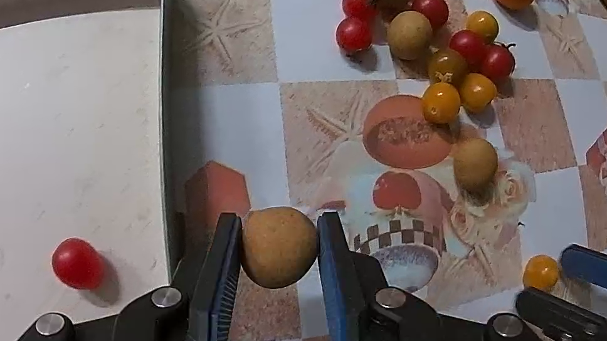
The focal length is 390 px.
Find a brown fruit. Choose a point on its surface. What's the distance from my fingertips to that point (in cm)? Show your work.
Where the fingertips would meet: at (279, 225), depth ≈ 13.1 cm
Brown fruit: at (281, 235), depth ≈ 10.3 cm
Ahead = object depth - fingertip depth = 10.3 - 13.1 = -2.8 cm
Right of the fingertips ≈ 0.1 cm
Down from the fingertips ≈ -0.4 cm
Total distance = sqrt(ahead^2 + right^2 + down^2) = sqrt((-2.8)^2 + 0.1^2 + (-0.4)^2) = 2.8 cm
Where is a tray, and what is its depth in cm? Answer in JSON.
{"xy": [9, 130], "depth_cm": 16.9}
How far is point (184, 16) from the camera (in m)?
0.203
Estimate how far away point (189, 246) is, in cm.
16.7
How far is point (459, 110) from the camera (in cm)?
18.7
